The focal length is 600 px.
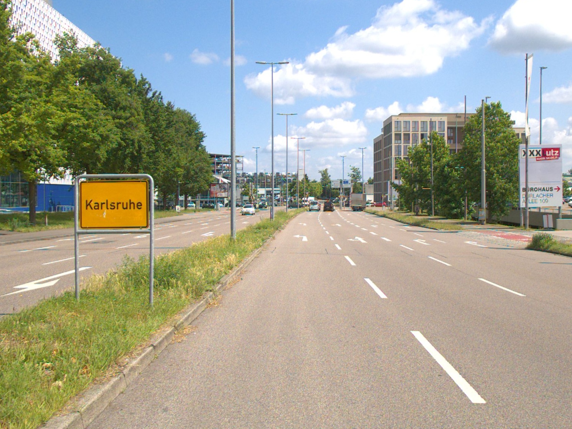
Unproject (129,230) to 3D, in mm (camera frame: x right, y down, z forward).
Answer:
(-2114, 200, 8280)

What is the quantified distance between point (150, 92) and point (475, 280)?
177 feet

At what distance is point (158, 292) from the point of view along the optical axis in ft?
27.5

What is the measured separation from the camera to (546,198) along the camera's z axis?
41304 mm

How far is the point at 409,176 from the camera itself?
254 ft

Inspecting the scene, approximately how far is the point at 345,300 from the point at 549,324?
3196mm

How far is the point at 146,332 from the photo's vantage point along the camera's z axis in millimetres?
6239

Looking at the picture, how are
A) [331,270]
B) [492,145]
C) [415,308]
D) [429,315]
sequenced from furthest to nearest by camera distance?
[492,145], [331,270], [415,308], [429,315]

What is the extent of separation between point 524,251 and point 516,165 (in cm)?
3067

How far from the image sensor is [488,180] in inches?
1948

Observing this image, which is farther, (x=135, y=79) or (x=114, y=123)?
(x=135, y=79)

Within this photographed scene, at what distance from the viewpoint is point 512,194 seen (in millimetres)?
51178

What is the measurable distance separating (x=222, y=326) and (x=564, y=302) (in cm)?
608

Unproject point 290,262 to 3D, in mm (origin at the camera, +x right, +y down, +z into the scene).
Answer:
(144, 1267, 16889)

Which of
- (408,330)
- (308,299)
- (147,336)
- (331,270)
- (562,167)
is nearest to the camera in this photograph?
(147,336)

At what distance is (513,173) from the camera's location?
50.0 m

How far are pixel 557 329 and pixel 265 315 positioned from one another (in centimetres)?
383

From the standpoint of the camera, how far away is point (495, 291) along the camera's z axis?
11403 mm

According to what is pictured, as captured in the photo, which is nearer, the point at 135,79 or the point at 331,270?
the point at 331,270

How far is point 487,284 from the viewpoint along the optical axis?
41.4ft

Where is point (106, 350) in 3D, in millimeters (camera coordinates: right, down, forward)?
(-1491, 1075, 5112)

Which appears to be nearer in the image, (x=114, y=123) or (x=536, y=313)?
(x=536, y=313)

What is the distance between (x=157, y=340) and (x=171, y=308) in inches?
52.9
